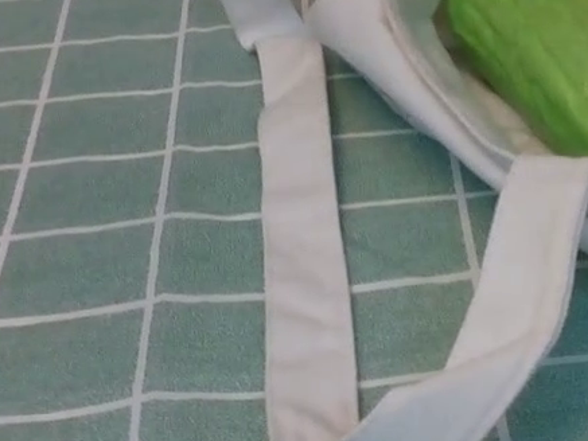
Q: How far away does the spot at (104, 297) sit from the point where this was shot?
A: Estimated at 355mm.
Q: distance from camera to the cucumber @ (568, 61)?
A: Roughly 341mm from the viewpoint.
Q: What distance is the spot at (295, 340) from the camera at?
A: About 328mm from the camera.
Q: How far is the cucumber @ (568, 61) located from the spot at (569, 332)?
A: roughly 78mm
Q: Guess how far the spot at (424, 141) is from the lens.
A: About 397mm from the camera.
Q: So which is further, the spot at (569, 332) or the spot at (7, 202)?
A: The spot at (7, 202).
